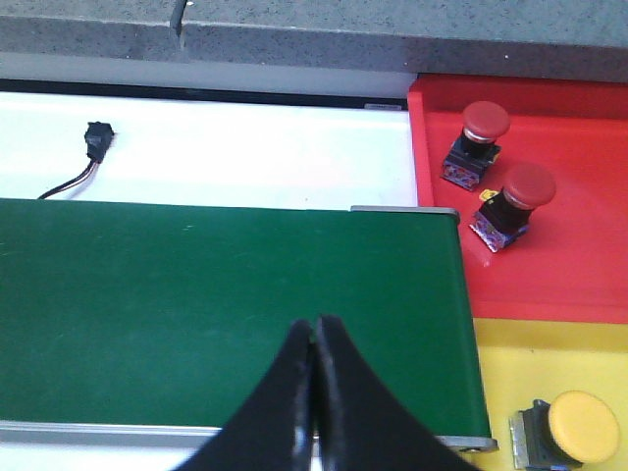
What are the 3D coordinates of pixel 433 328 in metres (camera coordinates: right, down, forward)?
(0.076, 0.065, 0.302)

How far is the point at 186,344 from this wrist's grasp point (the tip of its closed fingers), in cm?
19.5

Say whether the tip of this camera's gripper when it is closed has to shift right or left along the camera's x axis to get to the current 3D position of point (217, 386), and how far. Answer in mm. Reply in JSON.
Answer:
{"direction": "left", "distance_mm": 57}

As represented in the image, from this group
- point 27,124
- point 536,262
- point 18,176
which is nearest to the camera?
point 536,262

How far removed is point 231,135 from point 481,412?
32.5 centimetres

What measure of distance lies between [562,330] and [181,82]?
0.404 m

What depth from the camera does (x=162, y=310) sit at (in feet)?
0.991

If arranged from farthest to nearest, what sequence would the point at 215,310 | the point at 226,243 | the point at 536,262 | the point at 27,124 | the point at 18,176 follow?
1. the point at 27,124
2. the point at 18,176
3. the point at 536,262
4. the point at 226,243
5. the point at 215,310

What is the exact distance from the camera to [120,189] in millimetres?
433

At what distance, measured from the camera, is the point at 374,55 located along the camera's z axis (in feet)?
1.418

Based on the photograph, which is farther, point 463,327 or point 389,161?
point 389,161

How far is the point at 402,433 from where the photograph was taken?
0.068m

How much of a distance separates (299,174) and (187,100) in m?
0.147

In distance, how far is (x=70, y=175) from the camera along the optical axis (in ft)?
1.439

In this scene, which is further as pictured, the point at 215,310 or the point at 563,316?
the point at 563,316

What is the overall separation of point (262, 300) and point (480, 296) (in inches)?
7.19

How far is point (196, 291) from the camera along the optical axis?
0.309 m

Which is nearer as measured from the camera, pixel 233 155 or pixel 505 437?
pixel 505 437

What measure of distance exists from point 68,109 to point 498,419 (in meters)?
0.468

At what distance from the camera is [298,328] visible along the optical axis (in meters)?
0.108

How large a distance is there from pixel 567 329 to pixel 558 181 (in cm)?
15.8

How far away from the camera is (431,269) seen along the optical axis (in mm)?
324

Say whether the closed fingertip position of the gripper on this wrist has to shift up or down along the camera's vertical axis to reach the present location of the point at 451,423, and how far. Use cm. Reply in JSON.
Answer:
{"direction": "down", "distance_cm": 8.0}

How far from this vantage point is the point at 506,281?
1.289ft

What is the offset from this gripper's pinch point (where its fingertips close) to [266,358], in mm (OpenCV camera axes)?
(-30, 48, 172)

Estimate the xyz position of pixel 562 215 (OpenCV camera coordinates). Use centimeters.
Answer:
(22.1, -0.8, 42.8)

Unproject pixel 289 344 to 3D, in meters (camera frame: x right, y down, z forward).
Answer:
(-0.004, 0.024, 0.097)
